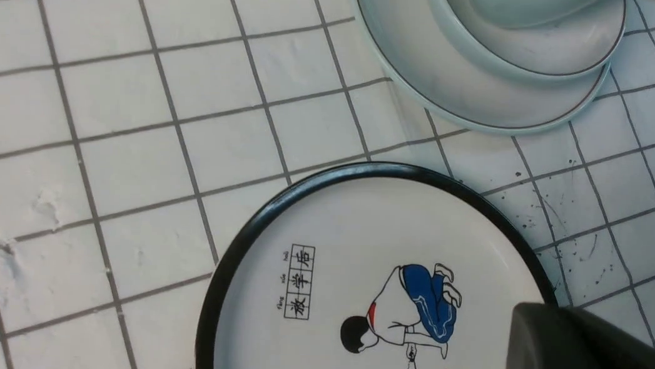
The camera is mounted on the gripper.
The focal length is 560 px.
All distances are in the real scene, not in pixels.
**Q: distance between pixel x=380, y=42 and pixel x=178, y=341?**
It comes to 186 mm.

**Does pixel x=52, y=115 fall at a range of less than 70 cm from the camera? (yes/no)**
Yes

